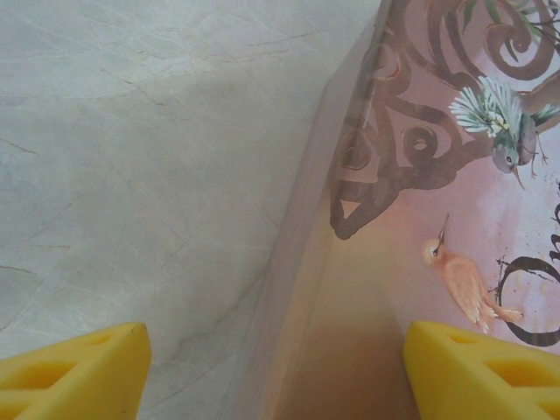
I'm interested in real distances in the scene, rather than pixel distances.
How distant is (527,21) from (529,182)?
0.060 meters

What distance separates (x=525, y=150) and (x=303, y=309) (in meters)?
0.091

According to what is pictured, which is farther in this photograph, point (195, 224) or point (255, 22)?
point (255, 22)

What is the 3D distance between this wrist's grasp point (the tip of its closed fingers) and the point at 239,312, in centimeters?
7.7

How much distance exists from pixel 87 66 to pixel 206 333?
14.4 centimetres

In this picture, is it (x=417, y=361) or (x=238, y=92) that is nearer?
(x=417, y=361)

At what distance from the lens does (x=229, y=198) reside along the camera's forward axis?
17.4 cm

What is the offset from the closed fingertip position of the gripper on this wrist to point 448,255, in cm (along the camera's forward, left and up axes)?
(0.7, -5.0, 2.2)

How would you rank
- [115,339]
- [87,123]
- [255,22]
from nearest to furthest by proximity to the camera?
[115,339] < [87,123] < [255,22]

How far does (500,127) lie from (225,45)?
0.461 feet

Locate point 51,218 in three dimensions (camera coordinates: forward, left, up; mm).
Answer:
(155, 102, -3)

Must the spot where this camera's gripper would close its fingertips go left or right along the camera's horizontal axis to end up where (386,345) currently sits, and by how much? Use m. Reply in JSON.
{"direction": "right", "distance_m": 0.029}

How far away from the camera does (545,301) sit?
0.104 m

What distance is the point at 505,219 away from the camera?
4.18 inches

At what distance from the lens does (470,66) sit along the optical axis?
0.369 ft

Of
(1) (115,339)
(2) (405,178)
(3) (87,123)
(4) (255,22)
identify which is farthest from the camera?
(4) (255,22)

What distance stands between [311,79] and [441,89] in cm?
9.8

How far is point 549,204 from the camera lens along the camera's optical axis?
0.363 ft

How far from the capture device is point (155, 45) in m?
0.178

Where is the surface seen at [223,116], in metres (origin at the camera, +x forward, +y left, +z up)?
(0.180, 0.027, 0.049)

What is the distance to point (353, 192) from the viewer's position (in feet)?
0.319

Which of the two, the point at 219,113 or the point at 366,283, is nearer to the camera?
the point at 366,283

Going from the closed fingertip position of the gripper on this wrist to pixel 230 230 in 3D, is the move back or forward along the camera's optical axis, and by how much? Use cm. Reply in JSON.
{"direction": "forward", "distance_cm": 7.8}

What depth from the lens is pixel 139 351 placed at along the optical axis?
8.8 cm

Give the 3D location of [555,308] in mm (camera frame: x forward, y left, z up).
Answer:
(104, -86, -30)

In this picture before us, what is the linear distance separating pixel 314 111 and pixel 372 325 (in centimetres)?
13.2

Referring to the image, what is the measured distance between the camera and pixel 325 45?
7.86 inches
